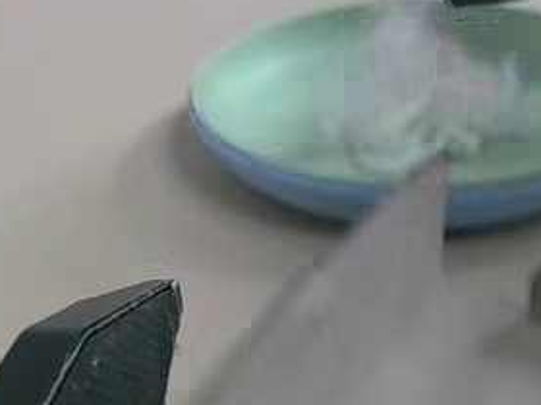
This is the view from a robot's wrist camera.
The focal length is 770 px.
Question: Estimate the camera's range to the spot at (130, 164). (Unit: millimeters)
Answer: 334 mm

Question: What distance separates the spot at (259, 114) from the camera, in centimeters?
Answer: 33.5 cm

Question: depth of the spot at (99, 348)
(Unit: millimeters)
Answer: 80 mm

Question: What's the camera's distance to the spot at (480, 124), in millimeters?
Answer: 302 mm

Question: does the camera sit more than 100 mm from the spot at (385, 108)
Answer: Yep

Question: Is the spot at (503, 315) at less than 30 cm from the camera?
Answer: Yep

